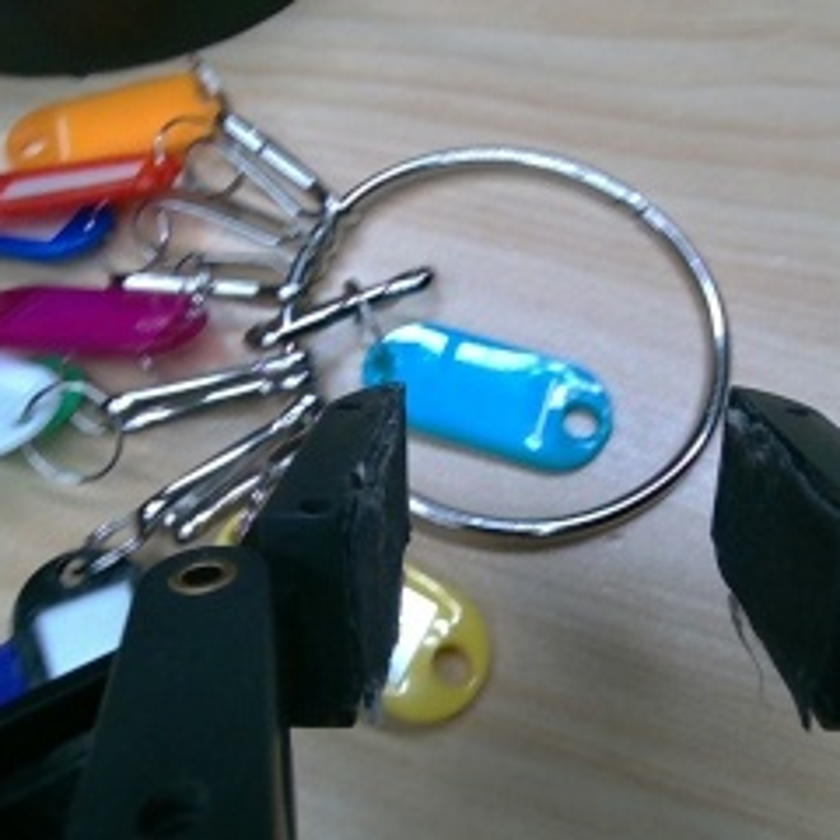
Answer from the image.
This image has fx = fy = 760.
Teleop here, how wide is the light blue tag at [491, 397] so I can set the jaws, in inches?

Around 0.8 inches

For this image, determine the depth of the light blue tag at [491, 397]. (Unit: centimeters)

Around 14.2 centimeters

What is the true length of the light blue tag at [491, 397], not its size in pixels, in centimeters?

Around 4.8 centimeters

